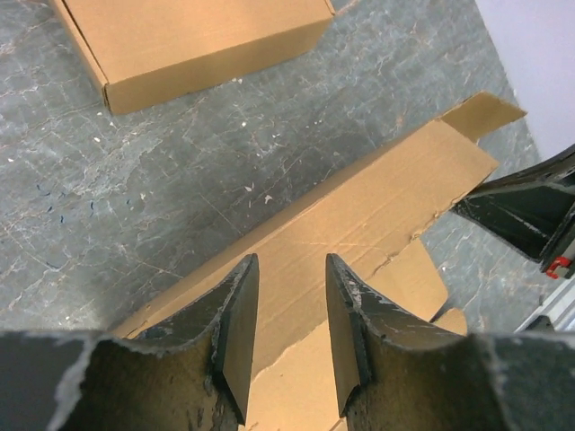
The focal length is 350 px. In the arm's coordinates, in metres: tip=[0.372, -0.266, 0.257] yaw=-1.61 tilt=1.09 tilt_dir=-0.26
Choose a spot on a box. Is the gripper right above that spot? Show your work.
Box: at (150, 51)
Where the gripper would land: (205, 269)
Offset right in the image ~ -0.062 m
Offset up in the image ~ 0.190 m
Image right, in the arm's axes = (cos(yaw), sin(yaw)) = (cos(-1.61), sin(-1.61)) = (-0.039, -0.999)
Image up, in the arm's axes = (-sin(yaw), cos(yaw)) = (0.999, -0.039)
Move = offset right * image right + offset up * image up = -0.062 * (-0.039, -0.999) + 0.190 * (0.999, -0.039) = (0.192, 0.055) m
New position = tip + move = (0.372, -0.266) + (0.192, 0.055) = (0.564, -0.211) m
Distance to move = sqrt(0.192**2 + 0.055**2) = 0.200 m
Lined up (within 0.02 m)? 0.200 >= 0.02, so no
